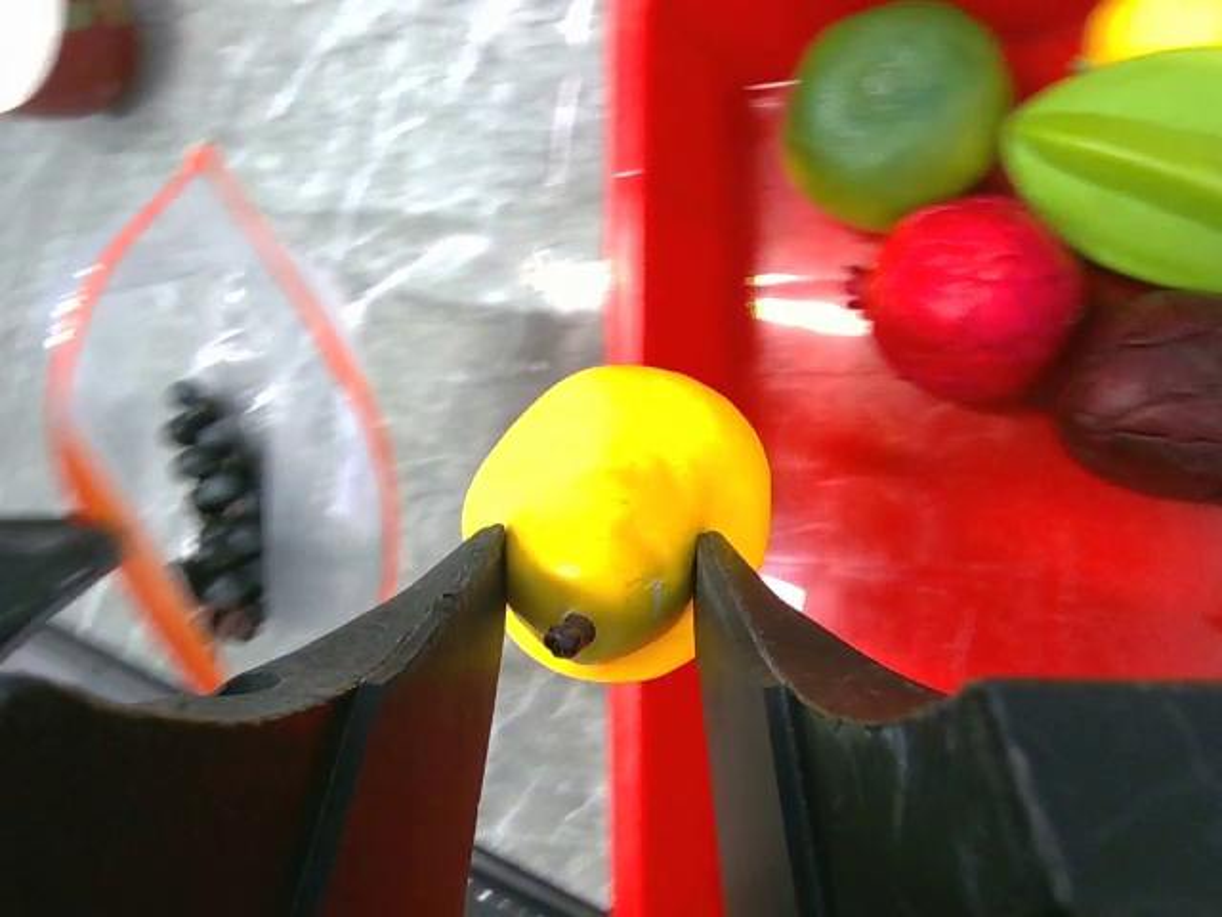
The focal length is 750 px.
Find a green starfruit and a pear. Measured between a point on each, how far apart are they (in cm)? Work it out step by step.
Green starfruit: pixel (1127, 163), depth ≈ 21.5 cm
Pear: pixel (621, 499), depth ≈ 13.5 cm
Gap in the image plane ≈ 17.3 cm
Depth gap = 21.5 - 13.5 = 8.0 cm
Straight-line distance = √(gap in the image plane² + depth gap²) = √(17.3² + 8.0²) = 19.1 cm
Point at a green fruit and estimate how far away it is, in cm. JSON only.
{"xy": [898, 115], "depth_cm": 23.9}
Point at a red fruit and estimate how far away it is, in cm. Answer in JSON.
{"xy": [972, 297], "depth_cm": 22.3}
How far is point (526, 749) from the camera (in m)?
0.382
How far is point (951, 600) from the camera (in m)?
0.292
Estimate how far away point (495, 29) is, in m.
0.365
